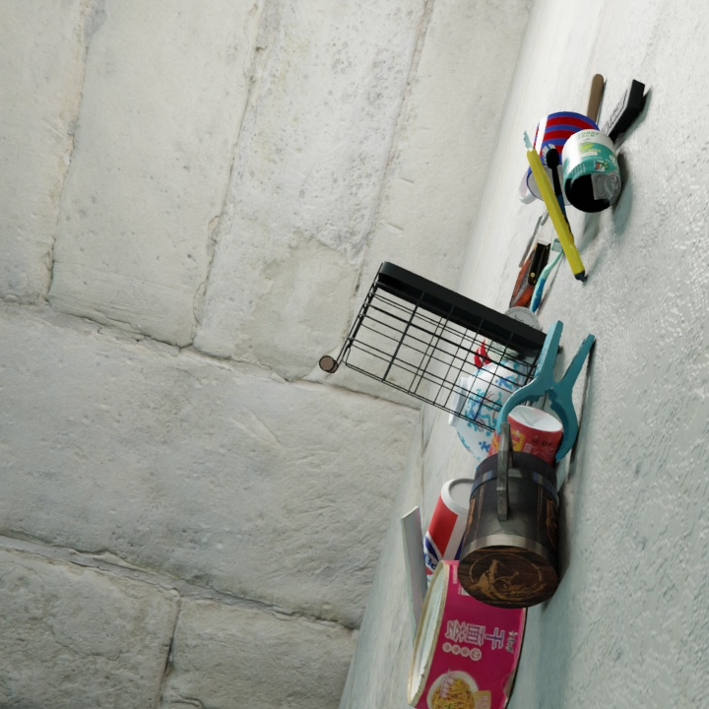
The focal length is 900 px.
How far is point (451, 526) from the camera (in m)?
1.078
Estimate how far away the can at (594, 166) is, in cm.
89.8
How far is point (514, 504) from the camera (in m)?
0.708
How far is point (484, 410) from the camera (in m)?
1.123
